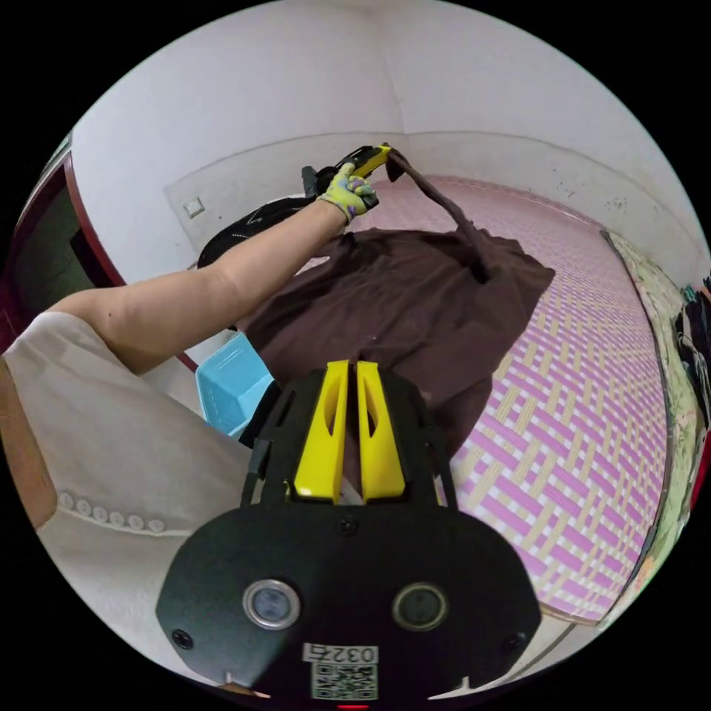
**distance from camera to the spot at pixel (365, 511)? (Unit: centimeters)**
4.8 cm, roughly.

